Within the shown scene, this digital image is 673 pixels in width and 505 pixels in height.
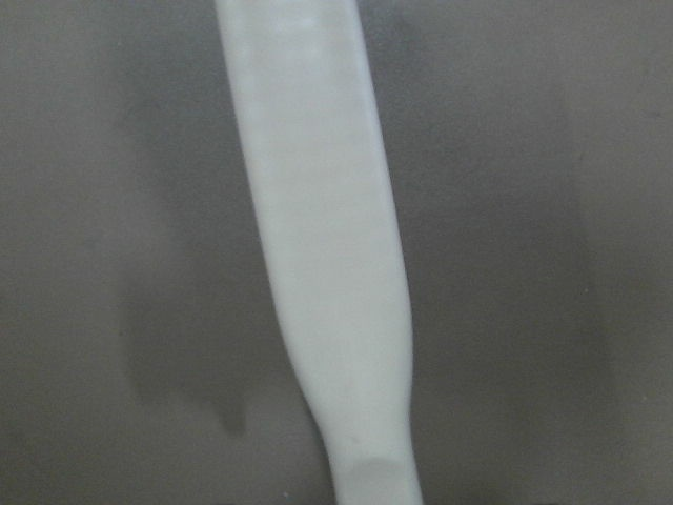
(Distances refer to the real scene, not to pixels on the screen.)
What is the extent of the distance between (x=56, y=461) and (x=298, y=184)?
152mm

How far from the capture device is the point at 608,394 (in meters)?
0.195

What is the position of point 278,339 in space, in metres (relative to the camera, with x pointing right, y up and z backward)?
(-0.024, -0.036, -0.197)

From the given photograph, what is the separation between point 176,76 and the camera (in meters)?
0.194

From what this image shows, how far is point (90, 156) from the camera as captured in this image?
19.5 centimetres

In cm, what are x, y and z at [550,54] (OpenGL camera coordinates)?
(8.4, 7.8, -19.1)

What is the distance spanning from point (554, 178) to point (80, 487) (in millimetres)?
230

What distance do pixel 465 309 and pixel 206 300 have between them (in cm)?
10.4

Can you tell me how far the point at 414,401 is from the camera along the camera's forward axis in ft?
0.645

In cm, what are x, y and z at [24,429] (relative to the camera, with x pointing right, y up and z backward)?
(-12.9, -7.4, -19.9)

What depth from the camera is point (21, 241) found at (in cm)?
19.7

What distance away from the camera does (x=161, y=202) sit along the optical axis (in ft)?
0.642

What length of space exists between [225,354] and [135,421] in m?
0.047

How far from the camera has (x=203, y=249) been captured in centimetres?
19.6

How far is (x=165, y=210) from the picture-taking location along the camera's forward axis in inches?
7.71

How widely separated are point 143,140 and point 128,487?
0.142 metres

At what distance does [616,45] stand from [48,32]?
0.741 ft

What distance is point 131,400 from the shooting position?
0.198m
